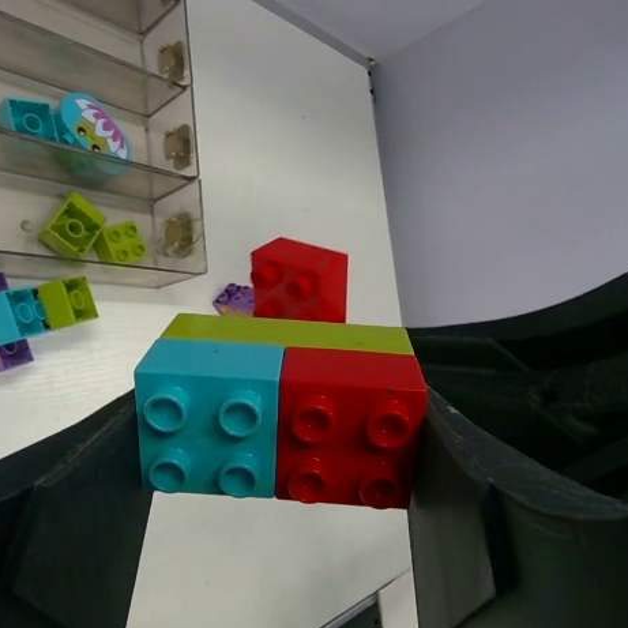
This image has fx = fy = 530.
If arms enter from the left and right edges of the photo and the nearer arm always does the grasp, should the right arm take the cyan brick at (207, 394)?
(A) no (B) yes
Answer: (A) no
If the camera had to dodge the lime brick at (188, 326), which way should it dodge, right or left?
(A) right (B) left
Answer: (A) right
